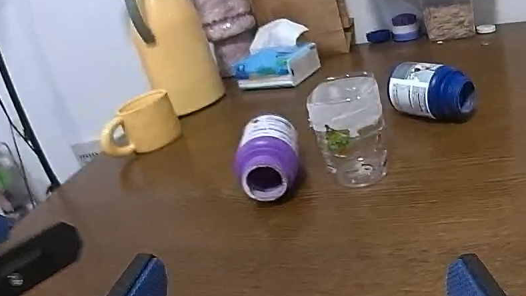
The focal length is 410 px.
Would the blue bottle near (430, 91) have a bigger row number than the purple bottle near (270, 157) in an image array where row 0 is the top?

No

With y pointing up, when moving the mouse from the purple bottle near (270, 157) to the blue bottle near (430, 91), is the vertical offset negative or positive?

Positive

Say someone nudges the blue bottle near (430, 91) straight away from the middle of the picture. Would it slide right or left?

Right

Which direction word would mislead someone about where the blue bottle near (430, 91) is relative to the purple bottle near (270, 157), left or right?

Left

